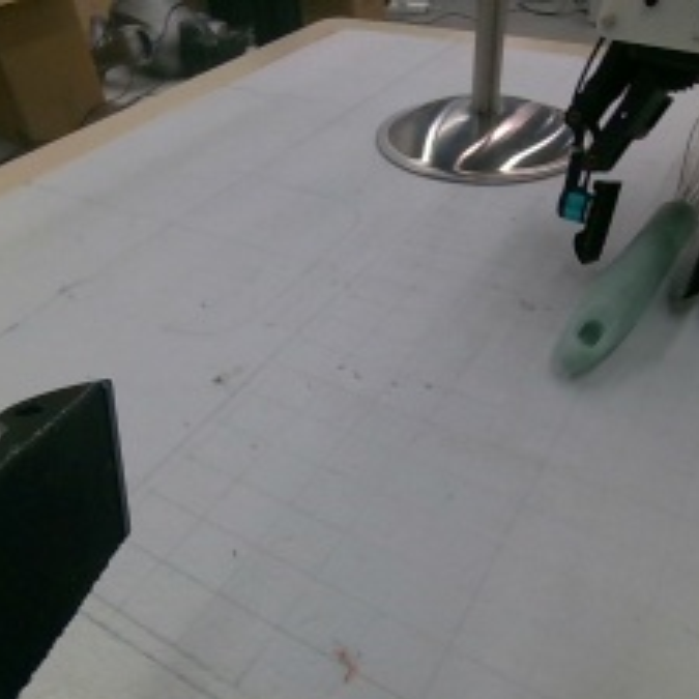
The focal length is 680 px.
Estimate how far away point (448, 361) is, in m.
0.294
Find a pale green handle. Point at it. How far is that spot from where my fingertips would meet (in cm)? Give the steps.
Where the fingertips would meet: at (436, 417), depth ≈ 11.4 cm
Pale green handle: at (604, 318), depth ≈ 28.3 cm
Ahead = object depth - fingertip depth = 28.3 - 11.4 = 16.9 cm
Right of the fingertips ≈ 8.5 cm
Down from the fingertips ≈ -3.0 cm
Distance = sqrt(ahead^2 + right^2 + down^2) = sqrt(16.9^2 + 8.5^2 + (-3.0)^2) = 19.2 cm
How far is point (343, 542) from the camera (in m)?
0.227
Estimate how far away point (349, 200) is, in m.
0.413
